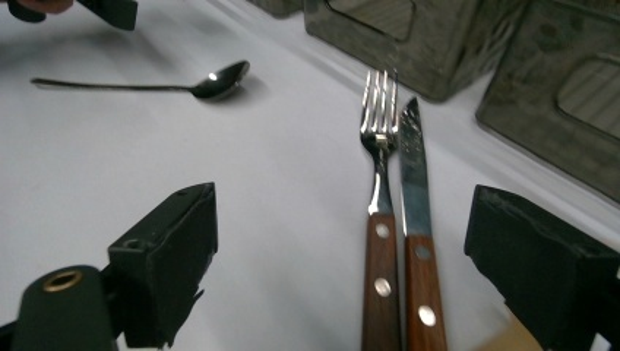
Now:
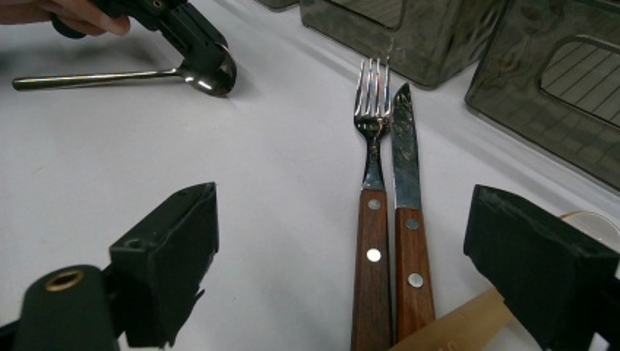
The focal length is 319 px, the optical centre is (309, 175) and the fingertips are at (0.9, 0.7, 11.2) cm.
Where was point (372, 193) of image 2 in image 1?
[380, 218]
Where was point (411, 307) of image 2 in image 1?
[423, 347]
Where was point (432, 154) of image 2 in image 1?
[441, 173]
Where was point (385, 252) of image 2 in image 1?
[394, 282]
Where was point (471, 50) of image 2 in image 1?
[482, 62]
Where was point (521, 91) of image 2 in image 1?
[534, 106]
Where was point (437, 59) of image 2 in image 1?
[447, 72]
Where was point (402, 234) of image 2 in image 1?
[413, 264]
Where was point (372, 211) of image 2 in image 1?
[380, 238]
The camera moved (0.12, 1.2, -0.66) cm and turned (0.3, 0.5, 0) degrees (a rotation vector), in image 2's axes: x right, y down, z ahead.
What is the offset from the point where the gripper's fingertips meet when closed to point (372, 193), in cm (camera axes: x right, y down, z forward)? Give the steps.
In image 1: (380, 218)
Lens distortion: small
With the camera's turn undone = (380, 218) rotated by (-0.3, -0.5, 0) degrees = (377, 220)
Parallax in y = 220 - 193 = 27 px
Pixels from centre = 220 - 175 = 45 px
Depth = (focal length * move down - pixels from centre * move ahead) / parallax = (319 * 1.2 - 45 * (-0.66)) / 27 = (382.8 - (-29.7)) / 27 = 412.5 / 27 = 15.3 cm
Right of the camera = (x - centre x) * depth / focal length = (372 - 309) * 15.3 / 319 = 3.0 cm
Down from the camera = (y - centre y) * depth / focal length = (193 - 175) * 15.3 / 319 = 0.9 cm
From the fingertips = (right, down, depth) - fingertips = (3.0, 0.9, 15.3) - (0.9, 0.7, 11.2) = (2.1, 0.2, 4.1) cm
Between the fingers? no
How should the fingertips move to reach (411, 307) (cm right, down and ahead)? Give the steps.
In image 1: (423, 347)
Lens distortion: small
With the camera's turn undone = (423, 347) rotated by (-0.3, -0.5, 0) degrees = (420, 349)
Parallax in y = 349 - 307 = 42 px
Pixels from centre = 349 - 175 = 174 px
Depth = (focal length * move down - pixels from centre * move ahead) / parallax = (319 * 1.2 - 174 * (-0.66)) / 42 = (382.8 - (-114.84)) / 42 = 497.64 / 42 = 11.8 cm
Right of the camera = (x - centre x) * depth / focal length = (411 - 309) * 11.8 / 319 = 3.8 cm
Down from the camera = (y - centre y) * depth / focal length = (307 - 175) * 11.8 / 319 = 4.9 cm
From the fingertips = (right, down, depth) - fingertips = (3.8, 4.9, 11.8) - (0.9, 0.7, 11.2) = (2.9, 4.2, 0.6) cm
Between the fingers? no
